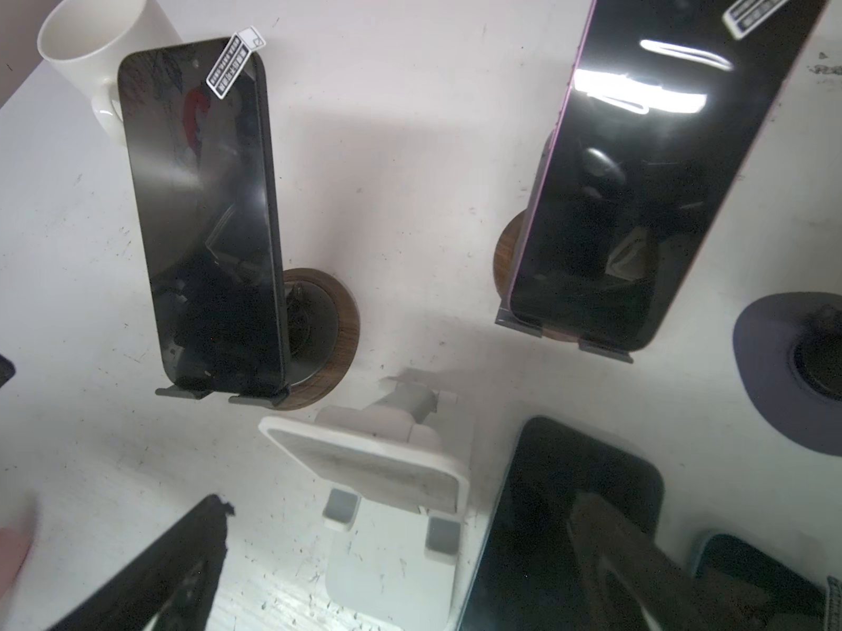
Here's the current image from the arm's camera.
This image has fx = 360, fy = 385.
Q: Determine whether the gripper lies to the right or left of the black phone at pixel [205, 219] in image coordinates.
A: right
Q: To line up with the purple phone at pixel [653, 180], should the gripper sidestep left or right?
A: right
Q: Quick question: up or down in the image to get the gripper closer to the black phone at pixel [205, 219]?
A: up
